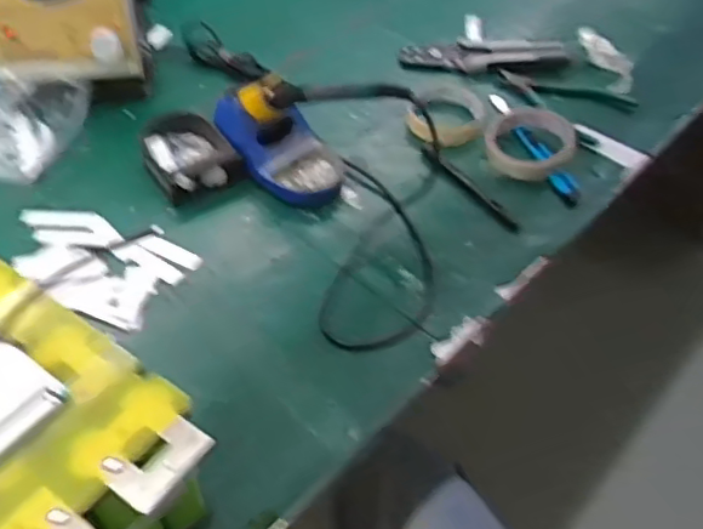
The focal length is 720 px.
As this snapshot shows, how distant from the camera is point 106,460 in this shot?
0.367 meters

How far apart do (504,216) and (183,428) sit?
16.14 inches

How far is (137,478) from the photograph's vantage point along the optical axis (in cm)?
36.2

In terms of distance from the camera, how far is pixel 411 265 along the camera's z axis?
2.121ft

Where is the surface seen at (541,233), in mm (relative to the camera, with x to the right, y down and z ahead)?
(179, -29, 681)

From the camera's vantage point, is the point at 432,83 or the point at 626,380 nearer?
the point at 432,83

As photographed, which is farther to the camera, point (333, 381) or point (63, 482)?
point (333, 381)

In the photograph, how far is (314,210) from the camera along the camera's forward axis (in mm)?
681

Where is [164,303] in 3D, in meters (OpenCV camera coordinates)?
(-0.157, 0.033, 0.605)

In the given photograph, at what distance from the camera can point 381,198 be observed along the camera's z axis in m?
0.696

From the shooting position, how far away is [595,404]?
1.869m

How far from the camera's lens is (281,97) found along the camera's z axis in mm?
650

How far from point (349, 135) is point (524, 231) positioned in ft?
0.673

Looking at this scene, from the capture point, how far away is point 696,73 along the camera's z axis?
0.920 meters

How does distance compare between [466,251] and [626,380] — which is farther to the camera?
[626,380]

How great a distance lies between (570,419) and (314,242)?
1.448m

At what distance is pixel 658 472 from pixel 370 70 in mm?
1476

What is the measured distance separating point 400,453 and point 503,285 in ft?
0.616

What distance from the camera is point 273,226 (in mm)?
667

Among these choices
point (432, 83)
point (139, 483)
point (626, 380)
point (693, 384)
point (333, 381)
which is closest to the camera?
point (139, 483)

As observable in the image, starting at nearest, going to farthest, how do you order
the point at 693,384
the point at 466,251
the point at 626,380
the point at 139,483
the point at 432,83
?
the point at 139,483
the point at 466,251
the point at 432,83
the point at 693,384
the point at 626,380

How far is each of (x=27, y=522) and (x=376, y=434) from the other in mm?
257

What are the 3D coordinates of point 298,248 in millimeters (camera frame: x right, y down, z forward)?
(-47, -15, 647)
